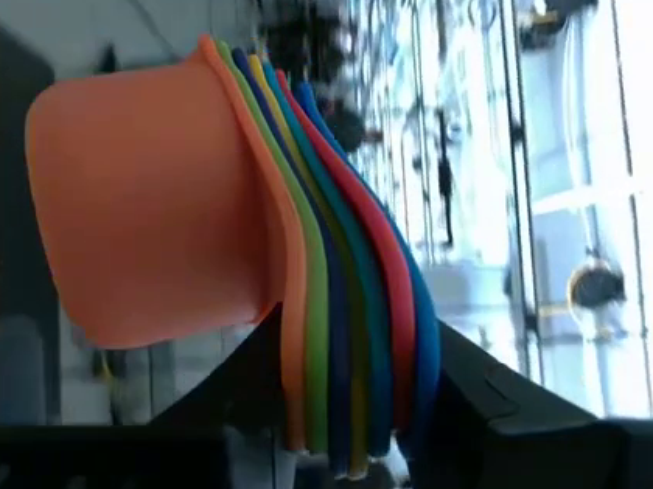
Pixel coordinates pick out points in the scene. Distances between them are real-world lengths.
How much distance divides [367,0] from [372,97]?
2.517 feet

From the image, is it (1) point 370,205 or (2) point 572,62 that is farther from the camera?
(2) point 572,62

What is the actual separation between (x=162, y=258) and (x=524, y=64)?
4149 millimetres

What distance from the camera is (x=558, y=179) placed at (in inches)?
147.12

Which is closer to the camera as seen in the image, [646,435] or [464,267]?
[646,435]

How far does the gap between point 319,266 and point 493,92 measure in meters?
4.121

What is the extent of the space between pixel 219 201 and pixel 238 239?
0.42 inches

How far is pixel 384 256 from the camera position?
0.086 m

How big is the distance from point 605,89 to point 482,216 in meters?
1.159

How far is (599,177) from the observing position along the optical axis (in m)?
3.592

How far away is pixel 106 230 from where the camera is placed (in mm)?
110

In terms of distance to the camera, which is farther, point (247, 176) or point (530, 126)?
point (530, 126)

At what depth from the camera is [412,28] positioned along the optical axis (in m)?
3.984

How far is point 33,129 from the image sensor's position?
11.3 centimetres

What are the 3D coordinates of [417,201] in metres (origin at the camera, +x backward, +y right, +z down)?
(-4.024, 0.704, -0.343)

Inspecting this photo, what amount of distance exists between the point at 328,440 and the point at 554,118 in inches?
161.51

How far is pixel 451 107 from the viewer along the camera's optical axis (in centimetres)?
396.0

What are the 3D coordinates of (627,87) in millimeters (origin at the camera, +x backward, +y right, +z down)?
(-3343, 1915, -1006)

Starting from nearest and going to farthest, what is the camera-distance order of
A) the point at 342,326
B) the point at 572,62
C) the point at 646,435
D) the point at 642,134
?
1. the point at 646,435
2. the point at 342,326
3. the point at 642,134
4. the point at 572,62

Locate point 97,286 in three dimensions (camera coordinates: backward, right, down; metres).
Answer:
(-0.114, -0.054, 0.010)

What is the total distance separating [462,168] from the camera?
12.991ft

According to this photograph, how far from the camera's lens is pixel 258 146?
10.7 centimetres

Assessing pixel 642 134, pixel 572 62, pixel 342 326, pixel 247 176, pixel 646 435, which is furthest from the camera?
pixel 572 62
